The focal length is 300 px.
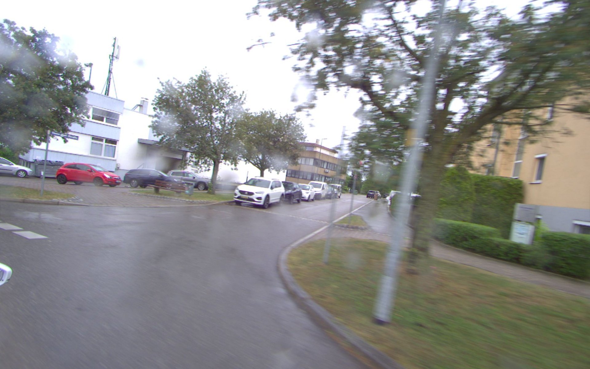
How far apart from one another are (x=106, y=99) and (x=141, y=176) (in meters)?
12.7

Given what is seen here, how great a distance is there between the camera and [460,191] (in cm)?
1327

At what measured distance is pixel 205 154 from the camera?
62.0 ft

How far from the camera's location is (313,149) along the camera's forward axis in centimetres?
7482

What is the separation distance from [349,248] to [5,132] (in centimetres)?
1296

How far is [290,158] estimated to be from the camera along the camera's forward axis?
85.6 feet

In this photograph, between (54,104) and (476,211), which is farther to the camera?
(476,211)

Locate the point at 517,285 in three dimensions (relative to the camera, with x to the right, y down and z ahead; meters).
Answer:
(3.59, 1.44, 4.91)

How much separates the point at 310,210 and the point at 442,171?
14.2 m

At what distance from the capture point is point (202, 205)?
14776 millimetres

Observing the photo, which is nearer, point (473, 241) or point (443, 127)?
point (443, 127)

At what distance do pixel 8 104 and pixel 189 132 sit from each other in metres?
8.58

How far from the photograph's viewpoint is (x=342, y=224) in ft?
42.7

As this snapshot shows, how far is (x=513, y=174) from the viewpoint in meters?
17.8

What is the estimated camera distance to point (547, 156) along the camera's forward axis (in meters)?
13.6

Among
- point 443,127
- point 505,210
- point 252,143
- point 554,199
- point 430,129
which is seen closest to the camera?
point 443,127

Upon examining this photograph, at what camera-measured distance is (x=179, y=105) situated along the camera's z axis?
57.7 feet

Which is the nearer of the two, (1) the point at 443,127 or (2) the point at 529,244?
(1) the point at 443,127

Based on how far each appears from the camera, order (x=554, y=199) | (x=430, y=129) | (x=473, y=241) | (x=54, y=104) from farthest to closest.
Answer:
1. (x=554, y=199)
2. (x=54, y=104)
3. (x=473, y=241)
4. (x=430, y=129)

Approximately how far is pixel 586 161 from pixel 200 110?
65.3 ft

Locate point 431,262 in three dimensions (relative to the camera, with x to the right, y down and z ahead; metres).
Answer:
(2.38, 1.19, 5.34)

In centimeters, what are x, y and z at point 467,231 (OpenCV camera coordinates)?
(592, 129, 1048)

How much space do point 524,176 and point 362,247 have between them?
12.7 metres
